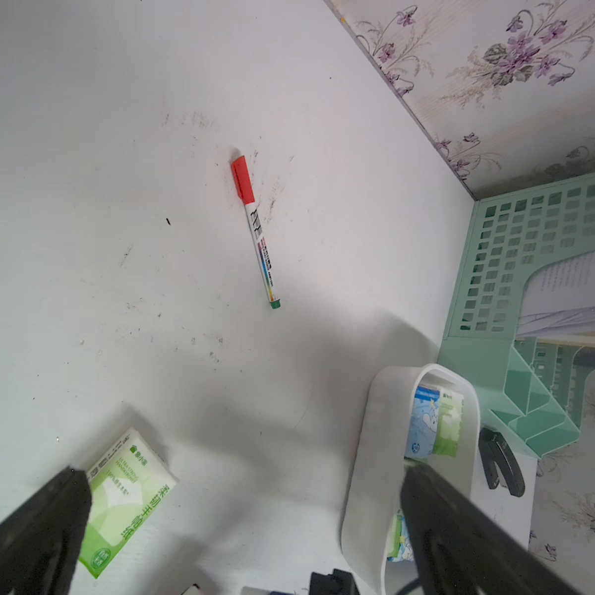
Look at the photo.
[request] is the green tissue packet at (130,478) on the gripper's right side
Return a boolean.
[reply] False
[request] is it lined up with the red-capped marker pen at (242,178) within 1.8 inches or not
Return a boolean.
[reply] True
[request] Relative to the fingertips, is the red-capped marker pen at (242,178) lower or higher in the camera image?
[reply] Higher
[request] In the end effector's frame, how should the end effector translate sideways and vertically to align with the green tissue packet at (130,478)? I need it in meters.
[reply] left 0.084, then down 0.130
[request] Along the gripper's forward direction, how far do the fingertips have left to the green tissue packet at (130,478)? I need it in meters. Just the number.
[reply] 0.095
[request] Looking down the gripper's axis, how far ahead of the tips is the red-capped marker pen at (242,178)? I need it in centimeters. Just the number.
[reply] 27.0
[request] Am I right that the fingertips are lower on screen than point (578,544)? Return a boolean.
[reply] False
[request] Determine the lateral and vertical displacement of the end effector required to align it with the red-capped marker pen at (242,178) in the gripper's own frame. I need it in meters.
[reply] left 0.005, then up 0.035
